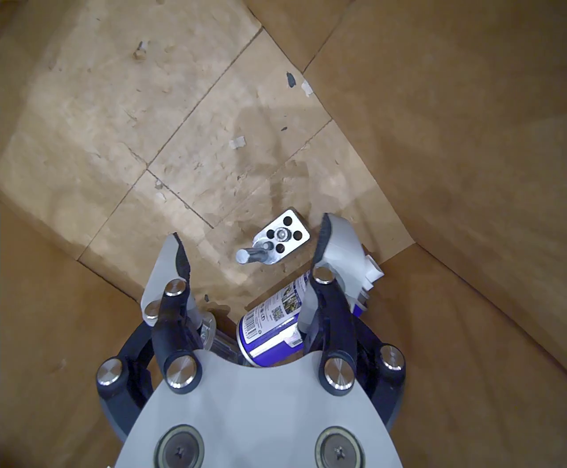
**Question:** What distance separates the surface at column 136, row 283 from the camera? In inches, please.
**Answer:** Approximately 7.4 inches.

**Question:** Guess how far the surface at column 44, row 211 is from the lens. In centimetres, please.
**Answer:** About 15.9 centimetres.

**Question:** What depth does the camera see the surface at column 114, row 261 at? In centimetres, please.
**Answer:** Approximately 17.8 centimetres.

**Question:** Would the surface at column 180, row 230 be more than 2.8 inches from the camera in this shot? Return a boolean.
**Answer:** True

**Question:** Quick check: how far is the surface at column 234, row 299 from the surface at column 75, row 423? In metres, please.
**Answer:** Best guess: 0.123 metres.

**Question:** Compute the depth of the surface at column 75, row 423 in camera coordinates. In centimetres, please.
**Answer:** I'd say 10.9 centimetres.

